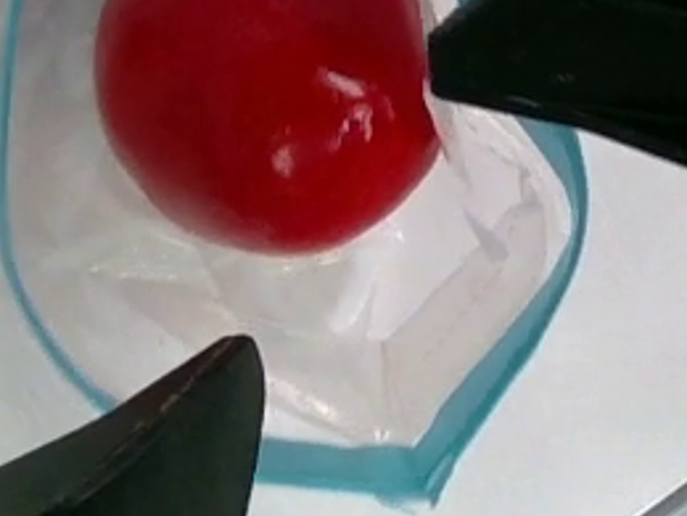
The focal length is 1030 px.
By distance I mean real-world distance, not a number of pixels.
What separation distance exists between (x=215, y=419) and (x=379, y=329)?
0.808ft

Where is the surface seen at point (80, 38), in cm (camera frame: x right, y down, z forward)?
(-7.6, -6.5, 31.8)

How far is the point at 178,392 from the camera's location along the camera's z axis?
4.75 inches

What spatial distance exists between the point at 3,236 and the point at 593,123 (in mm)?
204

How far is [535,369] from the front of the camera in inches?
15.57

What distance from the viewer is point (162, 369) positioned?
0.343 metres

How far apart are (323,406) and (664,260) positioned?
0.153 meters

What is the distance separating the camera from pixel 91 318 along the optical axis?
332mm

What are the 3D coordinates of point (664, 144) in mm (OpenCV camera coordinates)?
(50, -18, 156)

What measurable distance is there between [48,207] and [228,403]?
210mm

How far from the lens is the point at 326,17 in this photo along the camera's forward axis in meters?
0.218

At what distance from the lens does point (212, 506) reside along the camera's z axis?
0.401ft

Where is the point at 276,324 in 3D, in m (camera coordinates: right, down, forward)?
(-0.021, 0.022, 0.355)

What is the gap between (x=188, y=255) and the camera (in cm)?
34.0

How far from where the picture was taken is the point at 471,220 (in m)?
0.375

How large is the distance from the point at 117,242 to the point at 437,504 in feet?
0.499

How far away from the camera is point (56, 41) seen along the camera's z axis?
12.45 inches
